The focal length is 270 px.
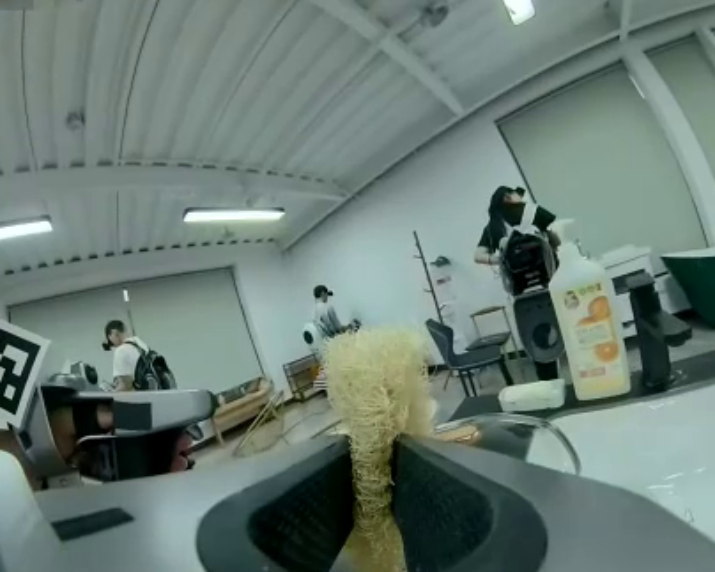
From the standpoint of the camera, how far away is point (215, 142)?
2290mm

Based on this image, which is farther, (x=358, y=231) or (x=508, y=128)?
(x=358, y=231)

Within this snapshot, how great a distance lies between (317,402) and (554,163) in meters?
4.459

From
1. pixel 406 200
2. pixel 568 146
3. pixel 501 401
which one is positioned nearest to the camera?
pixel 501 401

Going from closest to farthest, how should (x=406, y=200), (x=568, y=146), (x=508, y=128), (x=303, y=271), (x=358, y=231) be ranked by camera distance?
(x=568, y=146), (x=508, y=128), (x=406, y=200), (x=358, y=231), (x=303, y=271)

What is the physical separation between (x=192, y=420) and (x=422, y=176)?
3557 mm

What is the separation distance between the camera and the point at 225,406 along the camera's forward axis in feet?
11.820

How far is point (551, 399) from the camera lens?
38.3 centimetres

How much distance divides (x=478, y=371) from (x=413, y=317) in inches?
43.93

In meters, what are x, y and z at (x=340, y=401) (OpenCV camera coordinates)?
(-0.007, 0.045, 0.099)

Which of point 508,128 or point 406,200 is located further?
point 406,200

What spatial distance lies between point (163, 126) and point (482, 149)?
10.425 ft

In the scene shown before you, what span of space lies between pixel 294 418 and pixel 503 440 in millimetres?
3751

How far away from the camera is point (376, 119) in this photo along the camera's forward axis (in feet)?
8.909

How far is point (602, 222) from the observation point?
2.030m

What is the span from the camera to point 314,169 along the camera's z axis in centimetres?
333.8

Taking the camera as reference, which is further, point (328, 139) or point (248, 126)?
point (328, 139)

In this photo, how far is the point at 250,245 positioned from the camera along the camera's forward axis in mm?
4861

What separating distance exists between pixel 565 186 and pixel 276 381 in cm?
503.2

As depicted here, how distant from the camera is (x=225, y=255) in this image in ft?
14.801

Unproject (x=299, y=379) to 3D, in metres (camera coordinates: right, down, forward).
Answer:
(-1.054, 1.680, 4.616)

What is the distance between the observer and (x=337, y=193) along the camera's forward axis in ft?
12.313

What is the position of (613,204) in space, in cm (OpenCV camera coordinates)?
(248.6, -85.7, 193.8)
